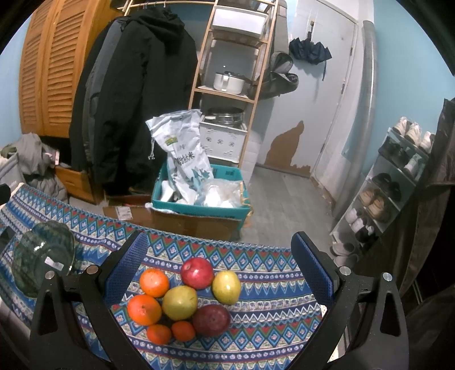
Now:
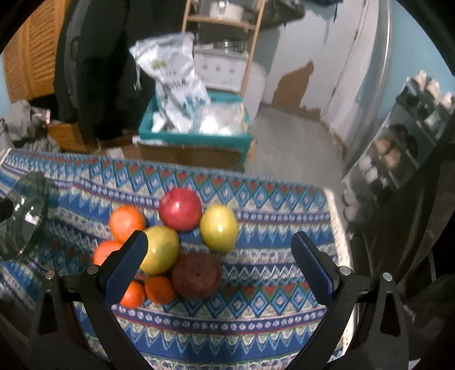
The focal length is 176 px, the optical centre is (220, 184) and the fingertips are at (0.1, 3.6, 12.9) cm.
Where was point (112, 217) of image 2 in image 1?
[143, 277]
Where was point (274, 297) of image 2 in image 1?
[269, 335]
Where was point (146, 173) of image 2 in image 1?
[165, 242]
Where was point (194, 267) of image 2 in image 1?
[211, 314]
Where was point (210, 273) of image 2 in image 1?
[223, 318]
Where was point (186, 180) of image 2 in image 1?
[199, 250]
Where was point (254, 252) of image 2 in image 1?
[252, 302]
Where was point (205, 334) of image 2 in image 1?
[218, 362]
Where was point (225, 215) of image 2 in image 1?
[232, 277]
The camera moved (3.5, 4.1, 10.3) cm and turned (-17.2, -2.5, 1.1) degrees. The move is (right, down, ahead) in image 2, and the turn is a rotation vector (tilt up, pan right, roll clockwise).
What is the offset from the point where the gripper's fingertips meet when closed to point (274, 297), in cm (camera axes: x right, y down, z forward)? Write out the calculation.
Same point in image 1: (269, 335)
Lens distortion: too large to triangulate
Depth ≈ 24.3 cm
Right of the camera ≈ 9.3 cm
Down from the camera ≈ 19.3 cm
Offset = (right, down, depth) − fingertips = (9.3, 19.3, 24.3) − (0.1, 3.6, 12.9) = (9.2, 15.7, 11.4) cm
Between the fingers? no
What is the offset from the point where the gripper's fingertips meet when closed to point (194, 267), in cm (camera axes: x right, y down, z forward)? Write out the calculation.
Same point in image 1: (211, 314)
Lens distortion: large, but it mostly cancels out here
Corrected for the turn = (211, 314) rotated by (17.2, 2.5, -1.1) degrees = (221, 245)
Shift in x = 221 − 194 = 27 px
Pixels from centre = 221 − 220 = 1 px
Depth = (focal length × move right − pixels from centre × move ahead) / shift = (176 × 3.5 − 1 × 10.3) / 27 = (616 − 10.3) / 27 = 605.7 / 27 = 22.4 cm
Right of the camera ≈ -3.5 cm
Down from the camera ≈ 11.6 cm
Offset = (right, down, depth) − fingertips = (-3.5, 11.6, 22.4) − (0.1, 3.6, 12.9) = (-3.6, 8.0, 9.5) cm
Between the fingers? no
